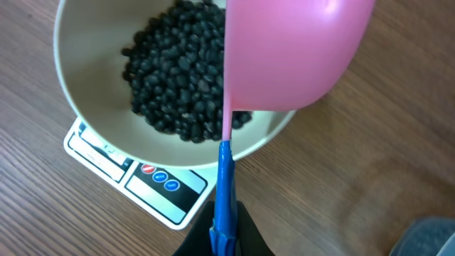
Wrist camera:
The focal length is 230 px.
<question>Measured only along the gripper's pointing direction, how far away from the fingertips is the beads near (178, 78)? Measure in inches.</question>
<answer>4.5 in</answer>
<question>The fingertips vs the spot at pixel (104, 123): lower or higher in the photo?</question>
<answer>lower</answer>
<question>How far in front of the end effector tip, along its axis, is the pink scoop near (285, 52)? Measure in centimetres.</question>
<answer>0.9 cm</answer>
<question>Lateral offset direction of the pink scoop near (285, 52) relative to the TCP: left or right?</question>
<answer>right</answer>
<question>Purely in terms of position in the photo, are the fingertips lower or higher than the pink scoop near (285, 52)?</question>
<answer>lower</answer>
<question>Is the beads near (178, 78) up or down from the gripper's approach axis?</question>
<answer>up</answer>
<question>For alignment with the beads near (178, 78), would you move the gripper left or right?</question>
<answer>left</answer>
